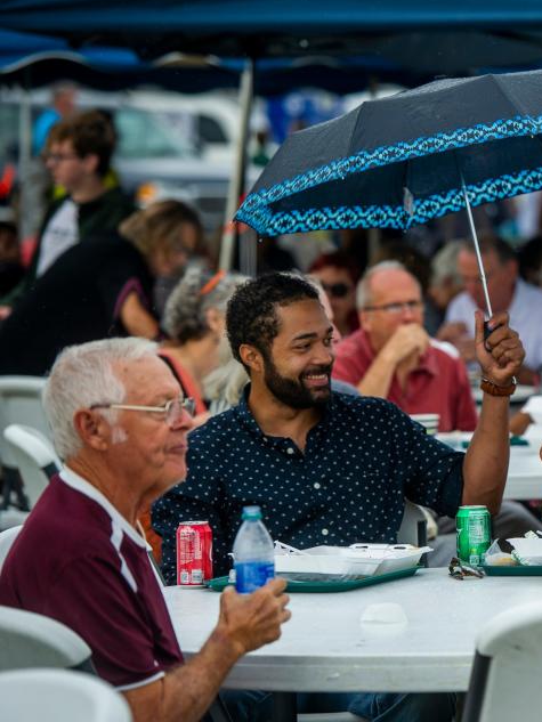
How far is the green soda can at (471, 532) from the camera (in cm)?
707.4
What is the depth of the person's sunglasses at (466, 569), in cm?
687.3
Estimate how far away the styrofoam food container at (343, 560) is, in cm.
674.1
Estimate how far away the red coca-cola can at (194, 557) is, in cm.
693.0
